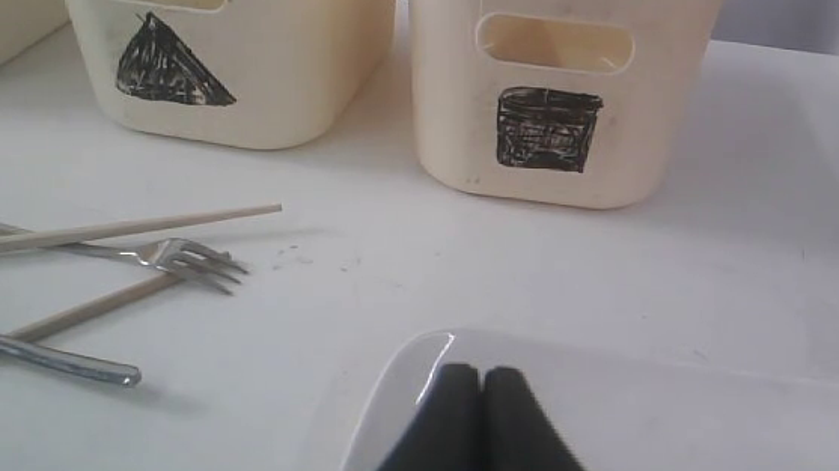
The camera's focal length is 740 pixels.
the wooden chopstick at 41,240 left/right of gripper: left
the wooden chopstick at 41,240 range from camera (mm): 400
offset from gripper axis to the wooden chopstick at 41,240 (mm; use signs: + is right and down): [-231, 81]
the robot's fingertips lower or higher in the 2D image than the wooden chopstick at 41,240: lower
